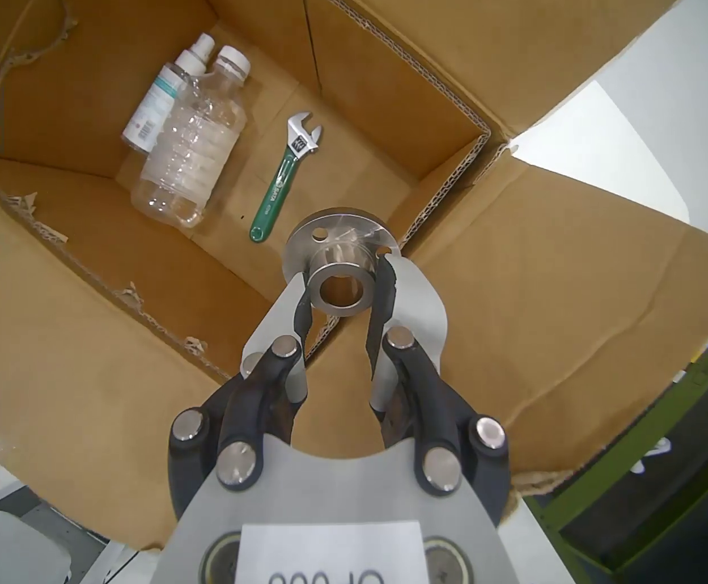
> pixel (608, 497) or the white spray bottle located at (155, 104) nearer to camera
white spray bottle located at (155, 104)
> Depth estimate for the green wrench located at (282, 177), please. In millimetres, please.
287
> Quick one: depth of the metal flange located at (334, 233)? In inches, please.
5.0
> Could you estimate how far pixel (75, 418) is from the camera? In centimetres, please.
15.4
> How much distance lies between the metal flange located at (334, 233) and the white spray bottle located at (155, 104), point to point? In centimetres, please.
27.0
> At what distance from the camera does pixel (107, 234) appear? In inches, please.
8.4
